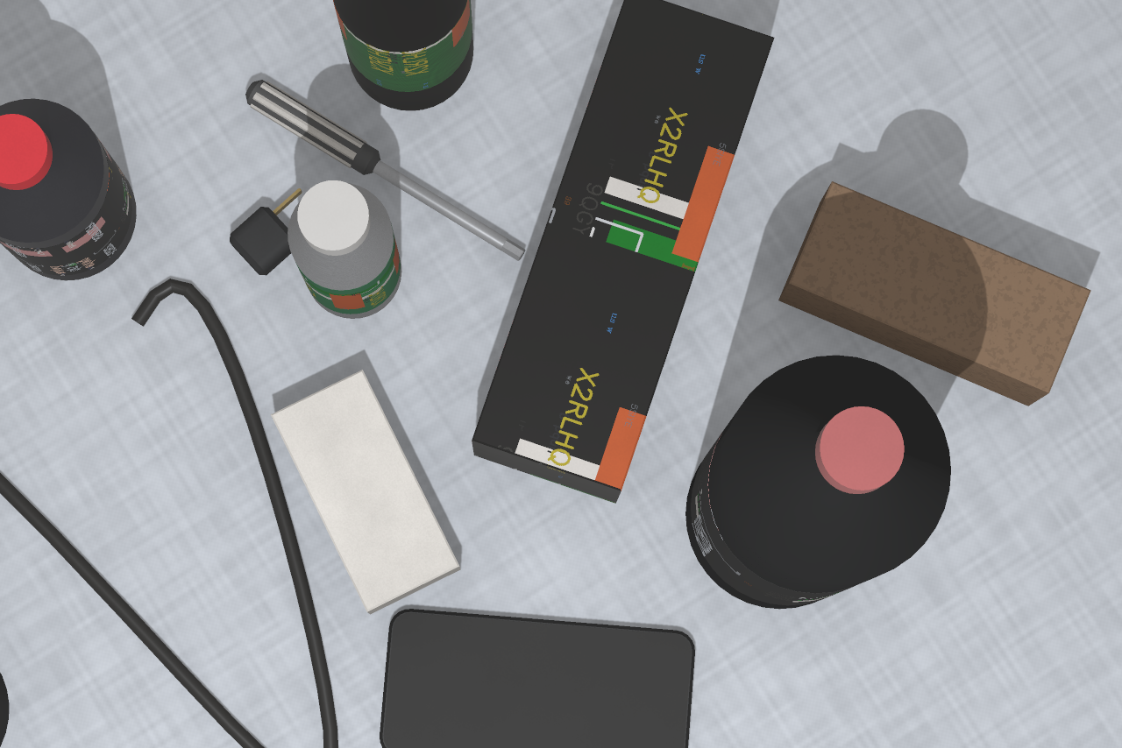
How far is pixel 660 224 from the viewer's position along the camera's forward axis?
1.23 metres

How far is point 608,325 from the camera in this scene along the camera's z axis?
4.008 feet

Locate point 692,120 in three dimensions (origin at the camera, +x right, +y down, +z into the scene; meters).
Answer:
(0.059, -0.114, 1.234)

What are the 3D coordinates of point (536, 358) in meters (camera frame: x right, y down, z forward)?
(-0.011, -0.007, 1.219)

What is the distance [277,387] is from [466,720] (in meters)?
0.18

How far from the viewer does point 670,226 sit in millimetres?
1228

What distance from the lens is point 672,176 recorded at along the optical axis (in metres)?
1.23

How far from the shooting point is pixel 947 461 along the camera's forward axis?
3.442 ft

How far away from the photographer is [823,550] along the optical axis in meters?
1.03

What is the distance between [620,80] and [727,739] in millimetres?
308

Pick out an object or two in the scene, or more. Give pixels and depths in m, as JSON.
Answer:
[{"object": "charger", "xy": [264, 237], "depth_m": 1.277}, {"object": "screwdriver", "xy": [359, 156], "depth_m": 1.287}]

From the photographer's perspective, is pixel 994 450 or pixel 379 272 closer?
pixel 379 272

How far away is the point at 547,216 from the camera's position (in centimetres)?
129.9

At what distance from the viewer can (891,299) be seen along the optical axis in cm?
124.2

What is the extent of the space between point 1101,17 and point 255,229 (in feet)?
1.36

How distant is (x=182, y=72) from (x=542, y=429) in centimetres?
25.6
